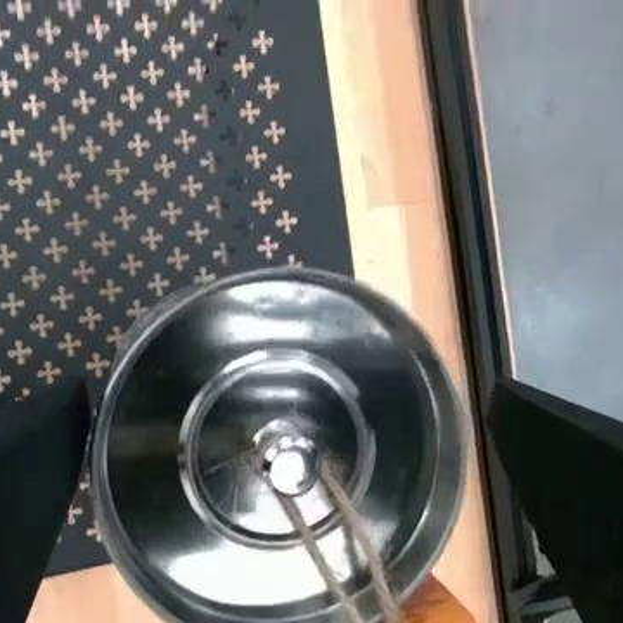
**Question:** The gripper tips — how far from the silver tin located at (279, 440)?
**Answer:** 0.8 cm.

